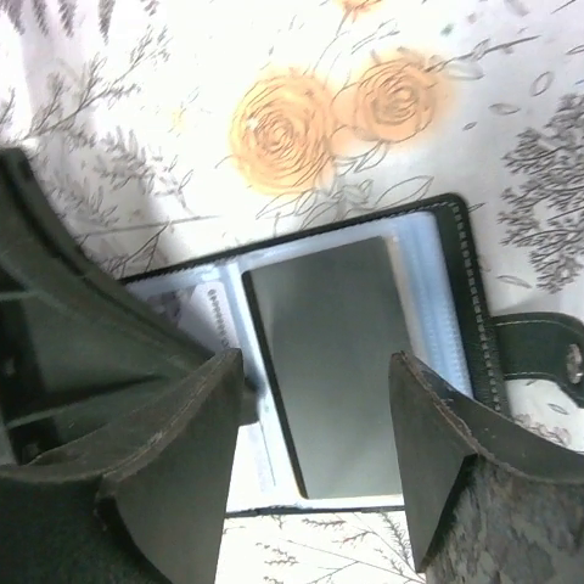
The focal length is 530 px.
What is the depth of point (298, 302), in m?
0.19
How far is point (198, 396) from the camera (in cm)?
10.4
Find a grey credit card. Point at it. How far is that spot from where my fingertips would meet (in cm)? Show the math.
Where the fingertips would meet: at (314, 362), depth ≈ 14.9 cm
Grey credit card: at (325, 301), depth ≈ 18.8 cm
Ahead = object depth - fingertip depth = 18.8 - 14.9 = 3.9 cm
Right of the fingertips ≈ 0.4 cm
Down from the fingertips ≈ -1.7 cm
Straight-line distance = sqrt(ahead^2 + right^2 + down^2) = sqrt(3.9^2 + 0.4^2 + (-1.7)^2) = 4.3 cm
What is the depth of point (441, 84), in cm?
16.6
